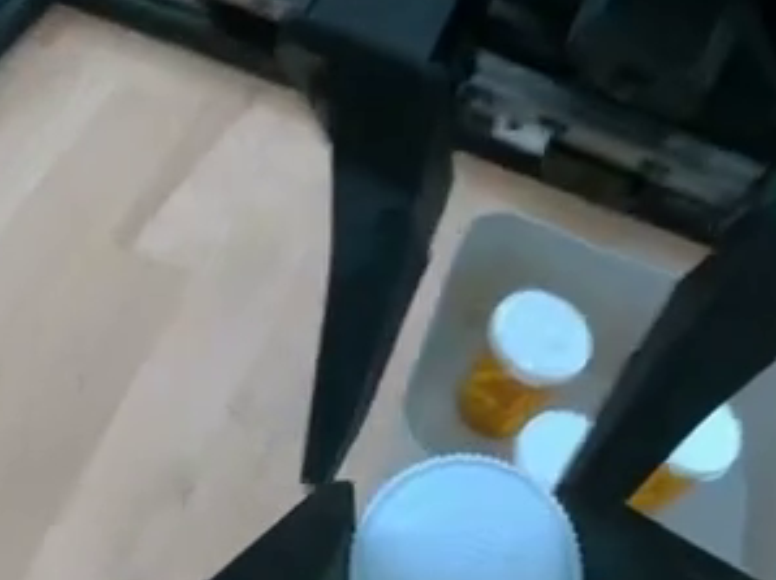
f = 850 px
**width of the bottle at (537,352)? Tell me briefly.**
My estimate is 3.9 centimetres.

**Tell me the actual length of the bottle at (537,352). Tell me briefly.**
Roughly 7.0 centimetres at its longest.

